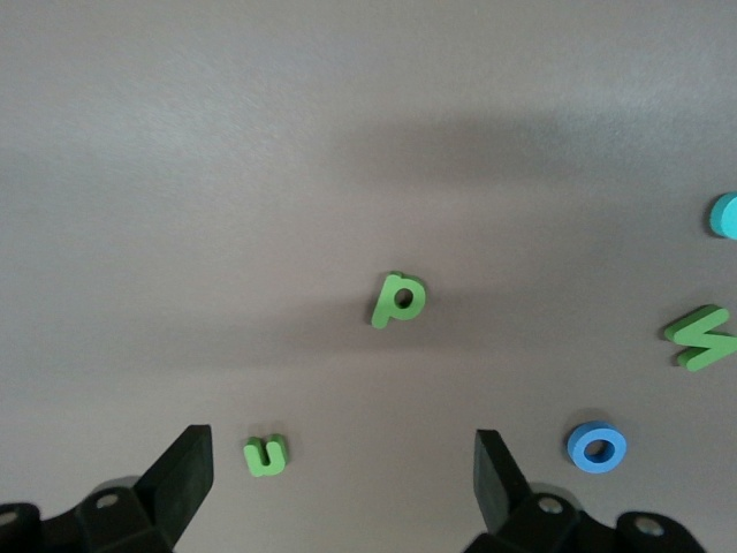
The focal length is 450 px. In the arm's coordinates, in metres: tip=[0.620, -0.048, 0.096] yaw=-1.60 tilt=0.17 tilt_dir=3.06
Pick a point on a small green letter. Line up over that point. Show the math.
Small green letter: at (265, 455)
Going straight down, the gripper lands at: (355, 344)
Offset right in the image ≈ -0.060 m
Offset up in the image ≈ -0.076 m
Image right, in the arm's axes = (cos(yaw), sin(yaw)) = (cos(-1.60), sin(-1.60)) = (-0.029, -1.000)
Image up, in the arm's axes = (-sin(yaw), cos(yaw)) = (1.000, -0.029)
Move = offset right × image right + offset up × image up = -0.060 × (-0.029, -1.000) + (-0.076) × (1.000, -0.029) = (-0.074, 0.062) m
Target = tip + move = (0.620, -0.048) + (-0.074, 0.062) = (0.546, 0.014) m
Distance to move = √((-0.074)² + 0.062²) = 0.097 m
Already lined up (within 0.02 m)? 0.097 ≥ 0.02, so no
